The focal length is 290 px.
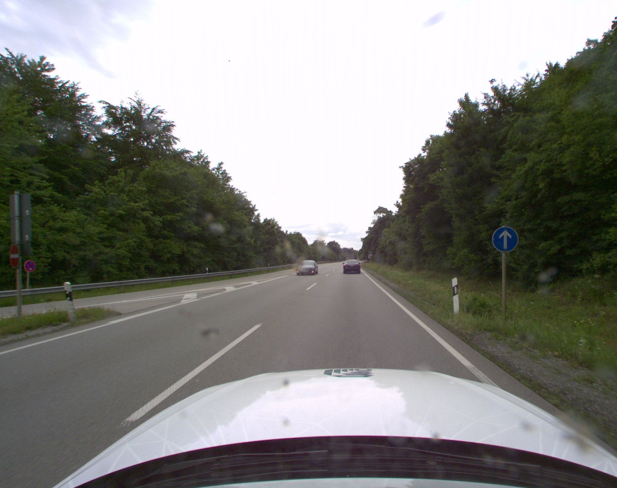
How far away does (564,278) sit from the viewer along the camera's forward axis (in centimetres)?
859

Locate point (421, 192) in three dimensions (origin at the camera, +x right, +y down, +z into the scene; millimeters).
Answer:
(8498, -3807, 21151)

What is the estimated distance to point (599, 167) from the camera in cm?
669

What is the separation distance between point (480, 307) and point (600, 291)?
11.1 feet

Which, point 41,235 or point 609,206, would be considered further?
point 41,235

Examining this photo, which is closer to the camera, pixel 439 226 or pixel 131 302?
pixel 131 302

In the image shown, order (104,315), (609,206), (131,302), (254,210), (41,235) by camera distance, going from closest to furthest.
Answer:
(609,206) < (104,315) < (131,302) < (41,235) < (254,210)

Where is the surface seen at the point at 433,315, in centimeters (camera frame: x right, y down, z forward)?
(329, 184, 724)

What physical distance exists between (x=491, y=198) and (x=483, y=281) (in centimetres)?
425

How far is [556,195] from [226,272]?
32905 millimetres

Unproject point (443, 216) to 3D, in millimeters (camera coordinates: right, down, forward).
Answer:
(10668, -2111, 22083)

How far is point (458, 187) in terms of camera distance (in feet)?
44.4

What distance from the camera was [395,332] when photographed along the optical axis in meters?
5.73

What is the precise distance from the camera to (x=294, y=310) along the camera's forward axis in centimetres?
890

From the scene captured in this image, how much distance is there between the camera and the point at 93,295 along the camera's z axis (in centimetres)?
1842

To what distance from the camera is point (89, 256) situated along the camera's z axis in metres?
21.1

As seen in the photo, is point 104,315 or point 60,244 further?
point 60,244

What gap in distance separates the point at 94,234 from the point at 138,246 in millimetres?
2950

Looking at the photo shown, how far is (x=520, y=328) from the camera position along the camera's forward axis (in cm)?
517

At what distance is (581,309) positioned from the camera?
662 centimetres

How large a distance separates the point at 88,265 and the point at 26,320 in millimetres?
16592

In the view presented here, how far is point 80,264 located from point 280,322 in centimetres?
2018

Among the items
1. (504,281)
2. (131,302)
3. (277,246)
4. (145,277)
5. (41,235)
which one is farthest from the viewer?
(277,246)
